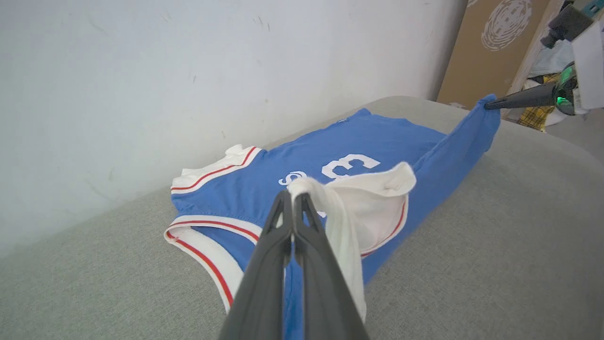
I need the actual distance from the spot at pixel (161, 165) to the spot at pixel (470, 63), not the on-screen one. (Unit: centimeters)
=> 118.9 centimeters.
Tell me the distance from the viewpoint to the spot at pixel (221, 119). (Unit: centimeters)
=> 50.8 centimeters.
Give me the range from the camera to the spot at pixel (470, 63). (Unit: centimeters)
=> 95.1 centimeters.
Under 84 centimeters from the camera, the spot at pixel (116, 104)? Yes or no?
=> Yes.
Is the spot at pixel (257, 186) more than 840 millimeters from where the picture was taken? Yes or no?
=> No.
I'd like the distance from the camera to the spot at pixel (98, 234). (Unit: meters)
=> 0.296 meters.
